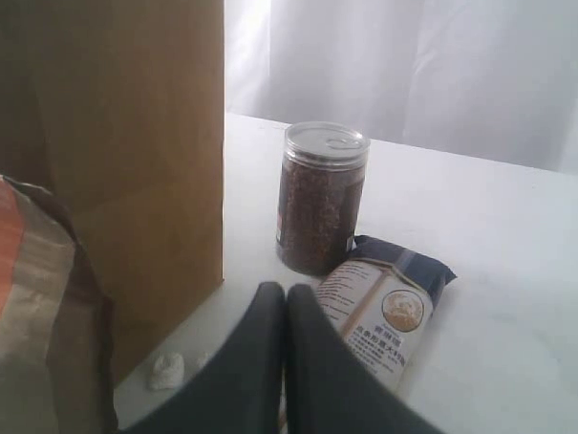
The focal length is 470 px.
[request] Need depth of point <503, 3> from the camera. Answer in a sentence.
[reply] I'd say 64.2 cm.
[request] Estimate how far from the lens the tin at pixel <321, 199> is. Tell me briefly.
[reply] Maybe 39.5 cm.
[request] How much distance separates the camera from the pouch at pixel <30, 318>? Tell me briefly.
[reply] Maybe 19.9 cm.
[request] Checking: how far is the packet at pixel <383, 310> from my camera right now? Tell me briefly.
[reply] Somewhere near 35.5 cm.
